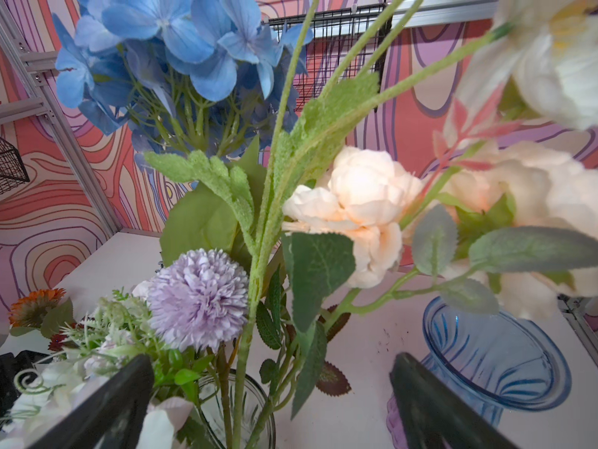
Left/right offset of the broad leaf near column 526, row 248 with respect to the end effector?
Answer: Right: 0.103 m
Check whether the fluffy lilac pompom sits less than 0.03 m away from the jaw tips. (yes/no)
Answer: No
How much do I need to move up or down, in my own frame, to center the gripper on the broad leaf near column 526, row 248?
Answer: Up: 0.034 m
